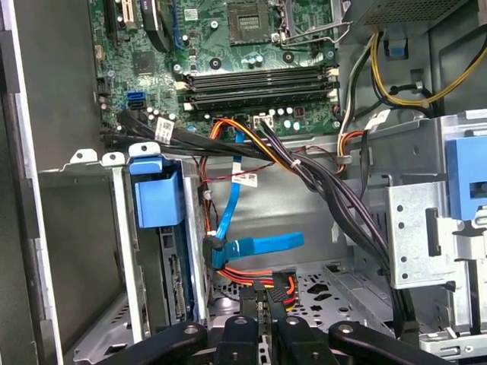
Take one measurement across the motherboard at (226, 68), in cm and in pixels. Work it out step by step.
Actual span ≈ 24.1 cm
Opposite edges: (96, 68), (337, 68)
Span in the image = 337 − 96 = 241 px
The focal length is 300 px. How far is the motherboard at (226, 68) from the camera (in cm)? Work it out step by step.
Depth = focal length × actual span ÷ span in the image = 300 × 24.1 ÷ 241 = 30.0 cm
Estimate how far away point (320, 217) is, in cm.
33.4
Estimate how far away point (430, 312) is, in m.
0.20
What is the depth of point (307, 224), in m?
0.33
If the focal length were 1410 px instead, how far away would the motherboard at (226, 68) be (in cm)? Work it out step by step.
Depth = focal length × actual span ÷ span in the image = 1410 × 24.1 ÷ 241 = 141.0 cm
